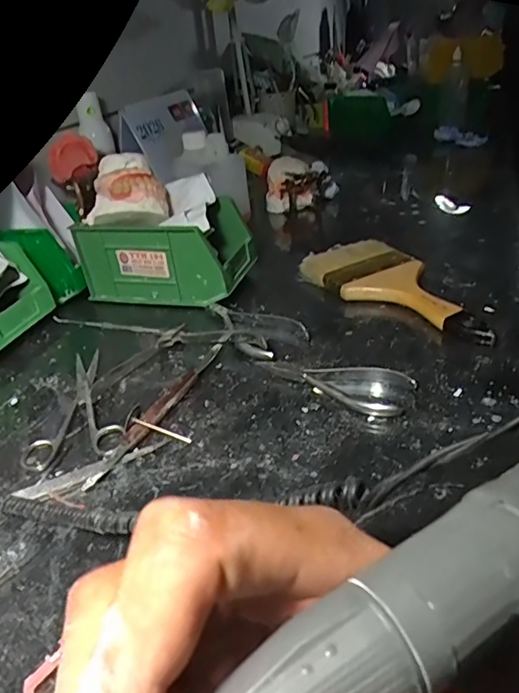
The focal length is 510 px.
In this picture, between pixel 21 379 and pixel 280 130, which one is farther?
pixel 280 130

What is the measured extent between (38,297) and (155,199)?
0.153m

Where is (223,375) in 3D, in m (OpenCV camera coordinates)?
(-0.029, 0.024, 0.424)

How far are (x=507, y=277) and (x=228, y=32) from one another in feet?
3.210

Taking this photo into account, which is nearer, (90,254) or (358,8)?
(90,254)

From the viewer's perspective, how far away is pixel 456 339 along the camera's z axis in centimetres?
42.5

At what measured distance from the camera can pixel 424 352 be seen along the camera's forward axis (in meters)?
0.420

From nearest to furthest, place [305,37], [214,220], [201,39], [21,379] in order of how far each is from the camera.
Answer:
1. [21,379]
2. [214,220]
3. [201,39]
4. [305,37]

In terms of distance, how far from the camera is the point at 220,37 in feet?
3.813

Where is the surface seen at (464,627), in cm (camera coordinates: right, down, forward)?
(4.1, 5.7, 10.3)

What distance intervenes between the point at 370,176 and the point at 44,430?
103.2 cm

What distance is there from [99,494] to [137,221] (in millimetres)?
295

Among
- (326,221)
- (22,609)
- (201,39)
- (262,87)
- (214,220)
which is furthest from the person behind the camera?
(262,87)

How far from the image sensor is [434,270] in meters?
0.547

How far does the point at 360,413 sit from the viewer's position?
0.361 metres

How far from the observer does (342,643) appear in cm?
10.0

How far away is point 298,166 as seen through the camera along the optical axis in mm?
757

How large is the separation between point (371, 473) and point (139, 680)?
0.812 ft

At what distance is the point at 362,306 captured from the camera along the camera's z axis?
0.503 metres

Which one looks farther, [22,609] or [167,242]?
[167,242]

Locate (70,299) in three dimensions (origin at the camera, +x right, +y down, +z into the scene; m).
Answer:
(-0.208, -0.052, 0.565)

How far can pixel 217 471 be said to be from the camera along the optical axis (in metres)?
0.331

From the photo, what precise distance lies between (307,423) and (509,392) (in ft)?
0.477
